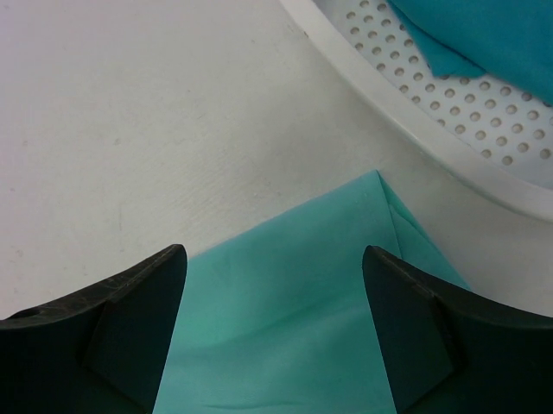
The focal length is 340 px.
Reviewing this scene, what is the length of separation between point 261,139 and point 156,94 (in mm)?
90

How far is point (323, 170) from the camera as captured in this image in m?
0.222

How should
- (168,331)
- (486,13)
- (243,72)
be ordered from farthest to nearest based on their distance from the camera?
1. (243,72)
2. (486,13)
3. (168,331)

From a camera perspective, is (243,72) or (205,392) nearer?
(205,392)

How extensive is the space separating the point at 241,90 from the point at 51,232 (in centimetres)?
17.8

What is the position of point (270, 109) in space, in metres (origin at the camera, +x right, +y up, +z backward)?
(-0.003, 0.066, -0.235)

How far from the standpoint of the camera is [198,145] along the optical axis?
241 mm

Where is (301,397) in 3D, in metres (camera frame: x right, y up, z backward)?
(0.016, -0.114, -0.201)

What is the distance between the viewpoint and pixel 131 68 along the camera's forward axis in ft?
0.855

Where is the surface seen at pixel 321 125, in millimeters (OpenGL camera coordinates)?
(31, 54, -227)

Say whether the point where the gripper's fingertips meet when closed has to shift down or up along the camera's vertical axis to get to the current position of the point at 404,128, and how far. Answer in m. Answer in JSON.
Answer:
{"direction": "up", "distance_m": 0.049}

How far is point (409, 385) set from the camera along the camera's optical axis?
0.311ft

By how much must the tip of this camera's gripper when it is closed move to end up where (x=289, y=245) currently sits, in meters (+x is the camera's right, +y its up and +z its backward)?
(0.012, -0.006, -0.065)

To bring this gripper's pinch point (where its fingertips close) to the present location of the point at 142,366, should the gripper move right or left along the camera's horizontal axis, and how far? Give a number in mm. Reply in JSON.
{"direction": "left", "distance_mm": 37}

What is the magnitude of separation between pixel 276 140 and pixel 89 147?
14.6 centimetres

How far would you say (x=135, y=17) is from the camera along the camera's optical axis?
26.7 centimetres

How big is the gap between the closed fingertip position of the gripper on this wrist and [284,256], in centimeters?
6.7

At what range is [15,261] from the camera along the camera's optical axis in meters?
0.256

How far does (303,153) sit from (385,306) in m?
0.132

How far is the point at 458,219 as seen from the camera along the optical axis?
7.99 inches

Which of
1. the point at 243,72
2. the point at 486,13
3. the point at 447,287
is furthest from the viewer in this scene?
the point at 243,72

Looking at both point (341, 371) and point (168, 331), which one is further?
point (341, 371)

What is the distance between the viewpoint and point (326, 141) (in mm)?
225

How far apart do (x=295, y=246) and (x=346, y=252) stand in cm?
3.1

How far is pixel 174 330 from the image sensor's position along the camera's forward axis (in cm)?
22.1

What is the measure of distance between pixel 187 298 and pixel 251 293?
4.4 cm
